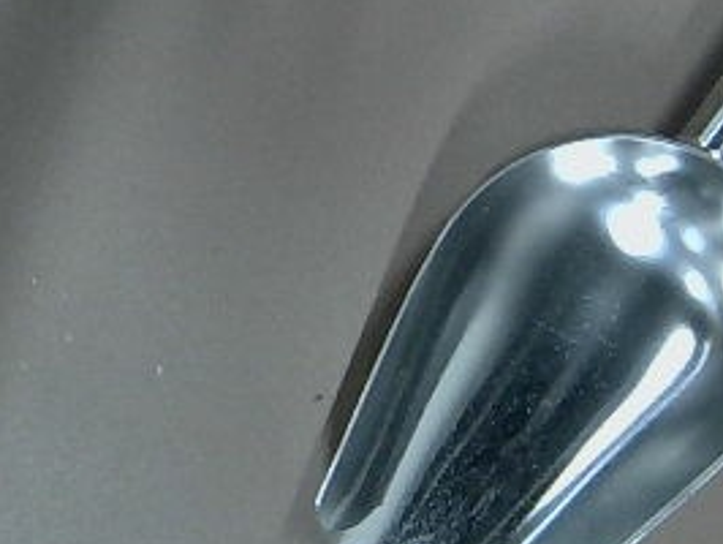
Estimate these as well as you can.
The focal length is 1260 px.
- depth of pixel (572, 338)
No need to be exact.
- Seen from the camera, pixel (572, 338) lies at a depth of 14 inches.
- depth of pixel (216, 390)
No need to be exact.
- Seen from the camera, pixel (216, 390) lies at a depth of 14 inches.
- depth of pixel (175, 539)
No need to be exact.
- Seen from the camera, pixel (175, 539) lies at a depth of 14 inches.
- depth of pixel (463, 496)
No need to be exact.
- Seen from the camera, pixel (463, 496) lies at a depth of 14 inches.
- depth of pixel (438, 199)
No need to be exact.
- Seen from the camera, pixel (438, 199) lies at a depth of 14 inches.
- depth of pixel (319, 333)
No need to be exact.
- Seen from the camera, pixel (319, 333) lies at a depth of 14 inches.
